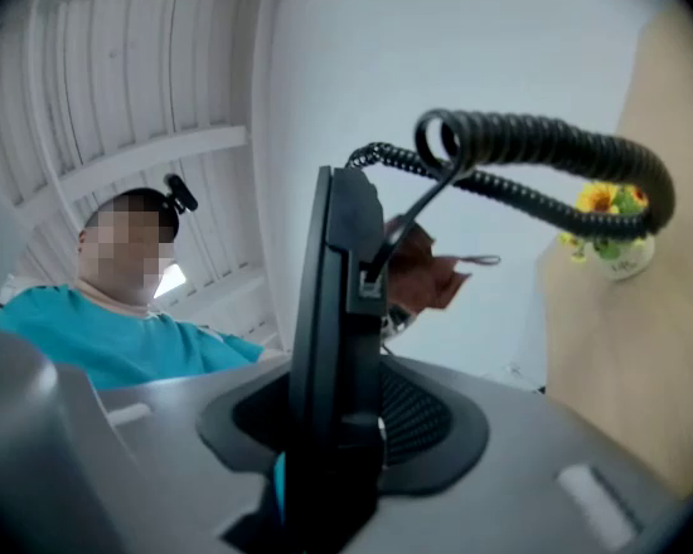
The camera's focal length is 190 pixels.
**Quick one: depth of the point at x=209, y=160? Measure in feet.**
4.1 feet.

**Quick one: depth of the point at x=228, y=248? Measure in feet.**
6.4 feet.

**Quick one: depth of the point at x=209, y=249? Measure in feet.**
5.8 feet.

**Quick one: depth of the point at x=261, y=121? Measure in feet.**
3.5 feet.

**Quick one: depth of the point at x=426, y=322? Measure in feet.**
3.6 feet.

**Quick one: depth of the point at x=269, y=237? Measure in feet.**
6.0 feet.

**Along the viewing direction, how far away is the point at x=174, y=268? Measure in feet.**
3.5 feet.

